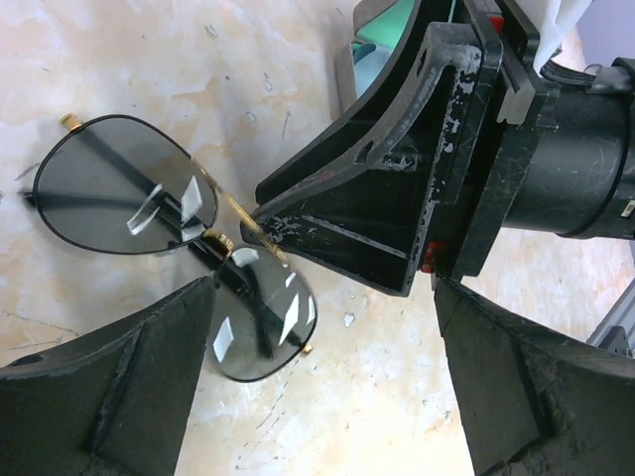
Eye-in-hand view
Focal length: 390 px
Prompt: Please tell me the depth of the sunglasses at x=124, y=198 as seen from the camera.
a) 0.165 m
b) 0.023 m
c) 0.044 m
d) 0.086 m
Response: a

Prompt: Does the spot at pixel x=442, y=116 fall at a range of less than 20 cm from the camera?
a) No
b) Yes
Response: b

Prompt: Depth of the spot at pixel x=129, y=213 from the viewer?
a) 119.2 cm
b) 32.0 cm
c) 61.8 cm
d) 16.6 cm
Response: d

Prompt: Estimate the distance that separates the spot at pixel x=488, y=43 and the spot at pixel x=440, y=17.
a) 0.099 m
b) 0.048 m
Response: b

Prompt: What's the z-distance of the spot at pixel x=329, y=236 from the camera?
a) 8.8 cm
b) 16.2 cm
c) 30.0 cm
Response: b

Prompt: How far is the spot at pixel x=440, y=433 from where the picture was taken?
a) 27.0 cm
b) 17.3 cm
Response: a

